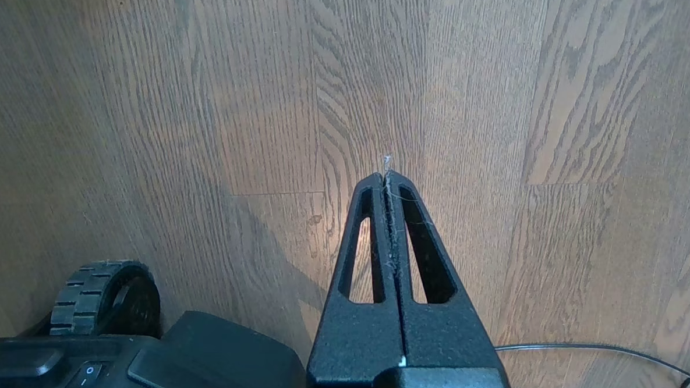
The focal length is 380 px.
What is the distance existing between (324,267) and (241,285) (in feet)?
0.41

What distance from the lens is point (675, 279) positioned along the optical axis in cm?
51.9

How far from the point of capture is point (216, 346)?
0.49 meters

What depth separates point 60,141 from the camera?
1.540 ft

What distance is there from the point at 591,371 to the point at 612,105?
426 millimetres

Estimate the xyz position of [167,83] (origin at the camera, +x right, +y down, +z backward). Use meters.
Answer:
(-0.204, -0.127, -0.437)

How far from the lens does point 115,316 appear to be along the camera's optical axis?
0.45 m

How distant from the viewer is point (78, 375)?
0.34m

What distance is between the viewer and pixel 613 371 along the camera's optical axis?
584 millimetres

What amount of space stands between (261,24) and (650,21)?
0.41 meters

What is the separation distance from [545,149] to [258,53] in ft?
1.16

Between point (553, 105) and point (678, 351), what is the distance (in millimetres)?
471

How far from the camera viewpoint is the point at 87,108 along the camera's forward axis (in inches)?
17.78

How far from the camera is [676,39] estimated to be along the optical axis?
399mm

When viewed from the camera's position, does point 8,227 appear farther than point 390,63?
Yes

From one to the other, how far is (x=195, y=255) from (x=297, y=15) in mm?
342

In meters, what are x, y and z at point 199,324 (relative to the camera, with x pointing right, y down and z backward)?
(-0.198, 0.178, -0.513)

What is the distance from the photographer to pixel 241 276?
538 mm

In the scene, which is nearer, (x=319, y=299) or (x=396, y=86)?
(x=396, y=86)

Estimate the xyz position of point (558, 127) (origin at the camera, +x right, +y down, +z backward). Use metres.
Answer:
(0.251, -0.078, -0.436)

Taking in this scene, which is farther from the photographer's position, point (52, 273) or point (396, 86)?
point (52, 273)
